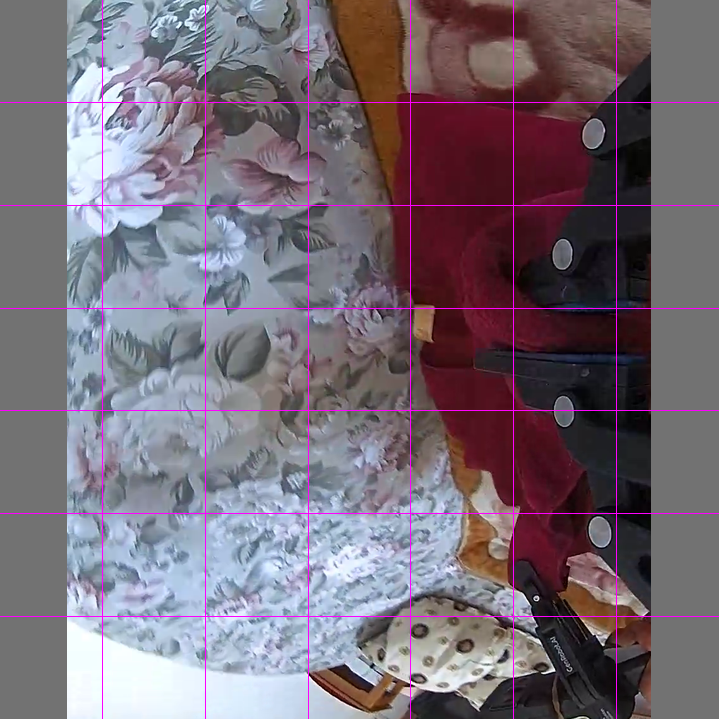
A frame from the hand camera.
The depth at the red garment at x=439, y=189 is twenty-two centimetres.
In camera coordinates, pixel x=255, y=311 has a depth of twenty-nine centimetres.
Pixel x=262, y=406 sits thirty-four centimetres from the camera.
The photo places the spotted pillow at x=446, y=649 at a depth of fifty-nine centimetres.
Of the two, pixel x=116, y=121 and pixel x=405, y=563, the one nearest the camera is pixel x=116, y=121.
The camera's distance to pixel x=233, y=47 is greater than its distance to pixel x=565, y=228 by ten centimetres.
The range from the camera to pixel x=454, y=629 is sixty-two centimetres.
